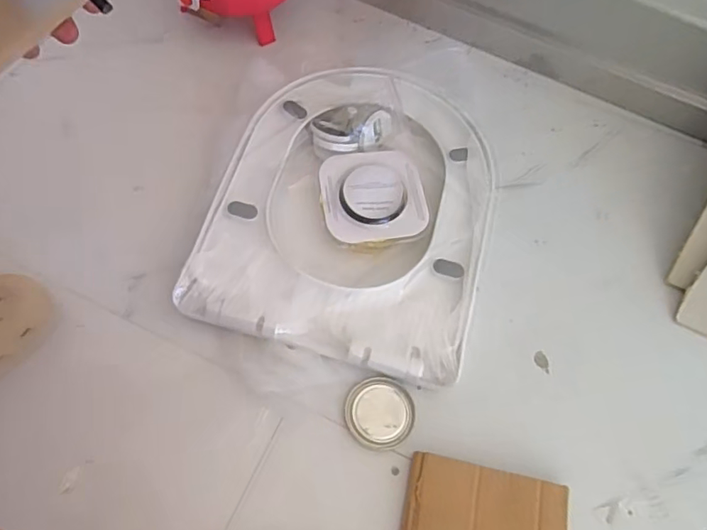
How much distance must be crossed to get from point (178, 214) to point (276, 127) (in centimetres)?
17.1

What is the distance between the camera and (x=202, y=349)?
62.8 cm

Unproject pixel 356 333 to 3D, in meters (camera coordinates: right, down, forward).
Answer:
(0.003, 0.077, 0.620)

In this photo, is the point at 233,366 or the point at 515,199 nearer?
the point at 233,366

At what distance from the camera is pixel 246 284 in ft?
2.062

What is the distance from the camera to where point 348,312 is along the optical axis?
0.626 meters

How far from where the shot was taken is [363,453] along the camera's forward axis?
59.7 cm

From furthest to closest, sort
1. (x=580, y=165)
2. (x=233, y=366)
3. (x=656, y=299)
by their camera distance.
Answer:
(x=580, y=165)
(x=656, y=299)
(x=233, y=366)

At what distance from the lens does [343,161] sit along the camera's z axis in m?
0.713

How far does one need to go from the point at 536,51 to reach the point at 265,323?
57.2 centimetres

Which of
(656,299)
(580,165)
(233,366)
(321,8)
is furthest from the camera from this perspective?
(321,8)

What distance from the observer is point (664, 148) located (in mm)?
803

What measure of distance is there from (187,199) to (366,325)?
28.6cm

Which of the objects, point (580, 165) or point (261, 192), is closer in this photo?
point (261, 192)

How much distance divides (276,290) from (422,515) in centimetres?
28.3

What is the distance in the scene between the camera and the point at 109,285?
65.8 centimetres

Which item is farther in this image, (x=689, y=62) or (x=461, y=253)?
(x=689, y=62)

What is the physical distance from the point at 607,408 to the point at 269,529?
0.401m

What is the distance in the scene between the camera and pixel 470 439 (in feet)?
1.995

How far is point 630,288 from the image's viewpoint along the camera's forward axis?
0.709 metres

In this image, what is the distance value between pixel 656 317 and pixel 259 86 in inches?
23.78

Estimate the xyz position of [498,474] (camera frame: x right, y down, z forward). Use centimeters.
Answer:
(14.9, 21.5, 56.8)

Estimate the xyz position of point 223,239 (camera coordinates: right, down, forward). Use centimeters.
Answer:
(-15.6, -3.1, 65.1)
